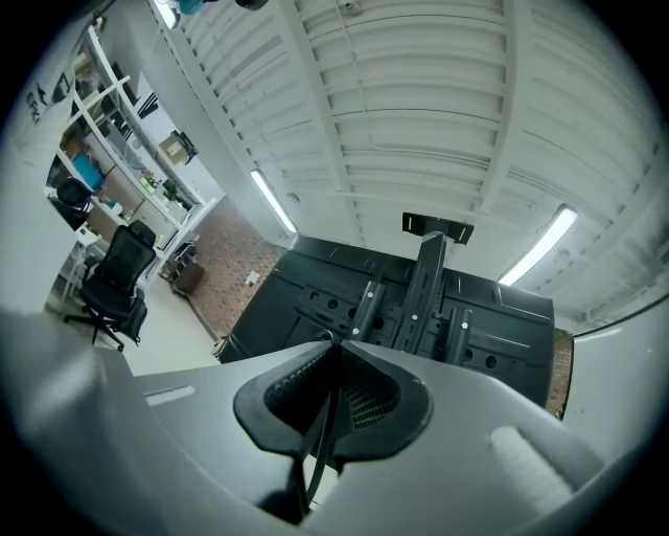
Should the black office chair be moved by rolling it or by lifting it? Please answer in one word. Rolling
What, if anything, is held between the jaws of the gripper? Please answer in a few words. No object is clearly held.
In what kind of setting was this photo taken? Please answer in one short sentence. It was taken indoors, in a room with a white beamed ceiling and strip lights.
Along the viewing direction, how far away is the spot at (429, 293)? No need to be exact. It's 37 cm away.
